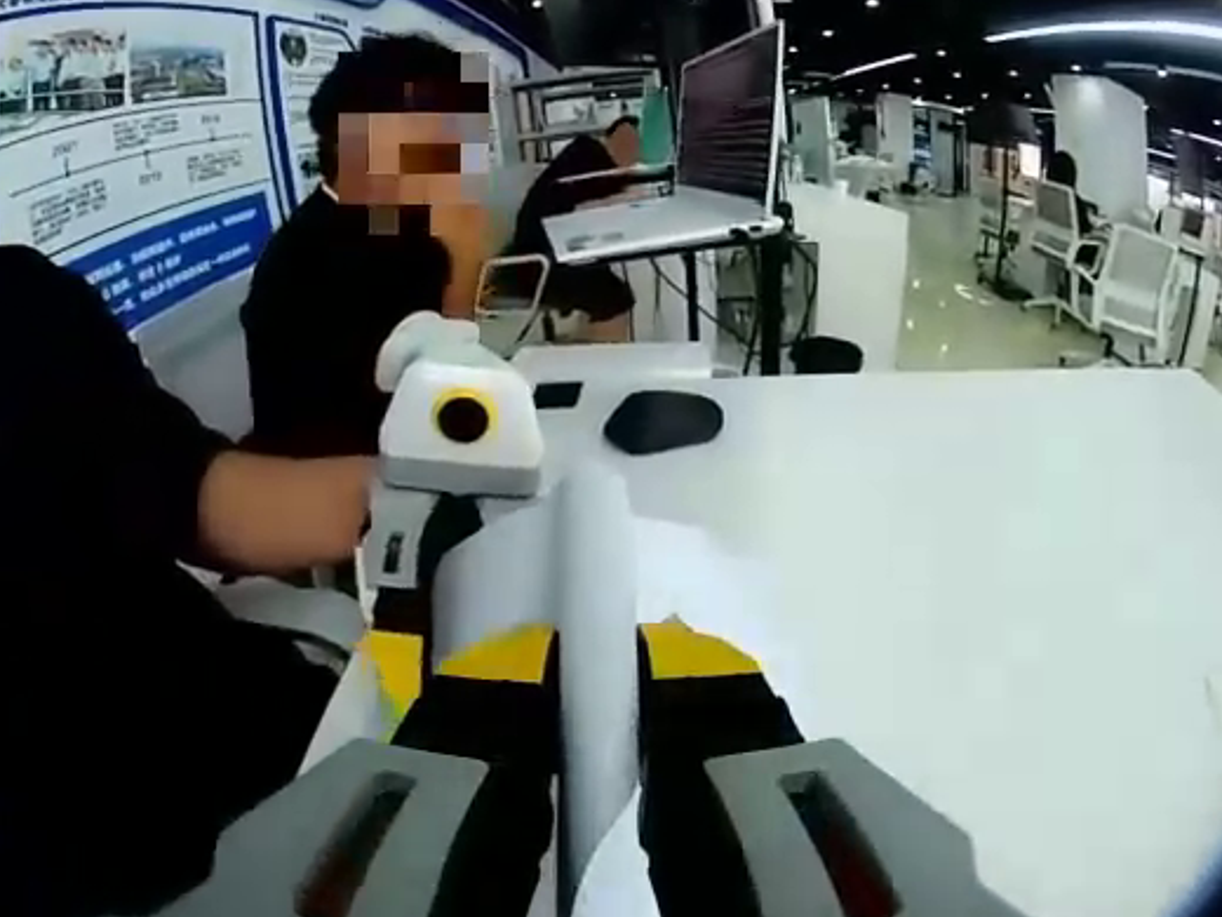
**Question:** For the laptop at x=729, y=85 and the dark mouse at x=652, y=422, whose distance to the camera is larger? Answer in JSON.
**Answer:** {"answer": "laptop"}

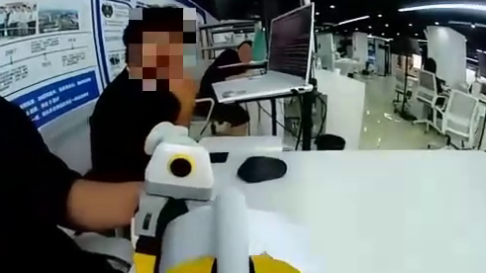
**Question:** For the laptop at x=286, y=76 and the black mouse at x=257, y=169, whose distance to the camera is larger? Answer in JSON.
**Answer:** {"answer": "laptop"}

